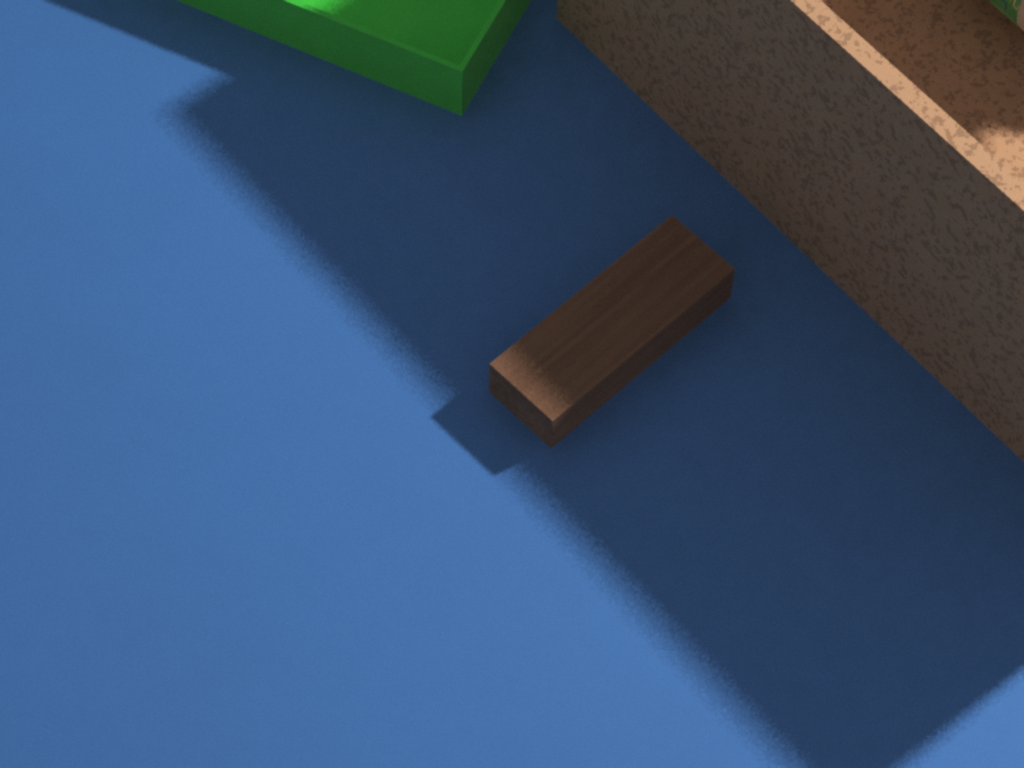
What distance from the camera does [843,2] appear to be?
1.049 metres

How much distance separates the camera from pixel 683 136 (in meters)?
1.018

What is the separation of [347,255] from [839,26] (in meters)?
0.201

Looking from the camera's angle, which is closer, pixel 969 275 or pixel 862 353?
pixel 969 275

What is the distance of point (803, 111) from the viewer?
93.7cm

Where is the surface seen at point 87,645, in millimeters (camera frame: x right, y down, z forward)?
(-139, 85, 914)

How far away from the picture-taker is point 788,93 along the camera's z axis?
0.938 m

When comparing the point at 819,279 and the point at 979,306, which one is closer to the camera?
the point at 979,306

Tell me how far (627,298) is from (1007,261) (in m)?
0.140

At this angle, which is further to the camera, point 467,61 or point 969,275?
point 467,61

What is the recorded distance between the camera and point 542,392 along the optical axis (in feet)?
3.094

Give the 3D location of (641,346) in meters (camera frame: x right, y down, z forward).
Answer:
(0.044, -0.013, 0.953)

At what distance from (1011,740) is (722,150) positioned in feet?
0.778

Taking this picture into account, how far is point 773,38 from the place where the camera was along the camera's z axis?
3.033 ft

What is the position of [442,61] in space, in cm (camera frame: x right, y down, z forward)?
(-2.5, -11.5, 100.2)

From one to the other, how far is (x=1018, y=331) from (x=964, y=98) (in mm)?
149

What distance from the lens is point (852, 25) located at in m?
1.043

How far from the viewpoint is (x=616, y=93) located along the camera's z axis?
1029 millimetres

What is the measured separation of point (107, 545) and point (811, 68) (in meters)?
0.281

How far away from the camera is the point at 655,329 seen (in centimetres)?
95.6

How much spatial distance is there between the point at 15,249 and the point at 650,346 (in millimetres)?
228
